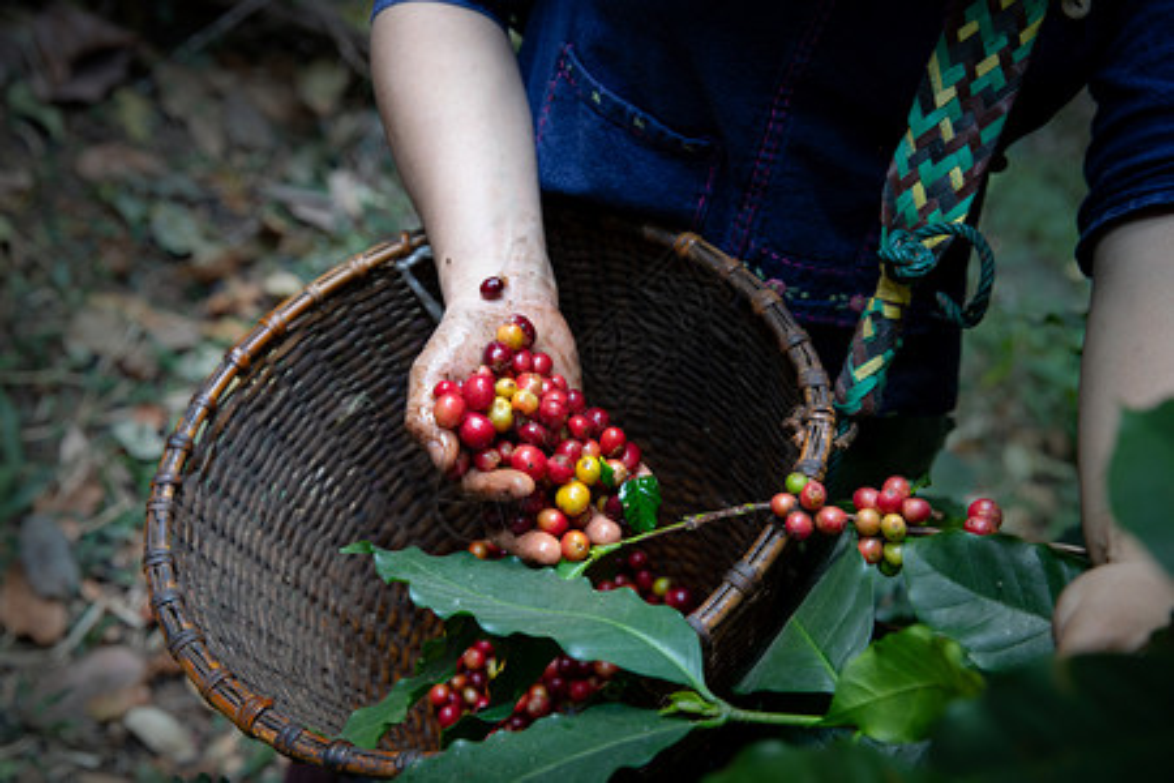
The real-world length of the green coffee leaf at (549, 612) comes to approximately 16.0 cm.
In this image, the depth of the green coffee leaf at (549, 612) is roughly 48.3 cm.
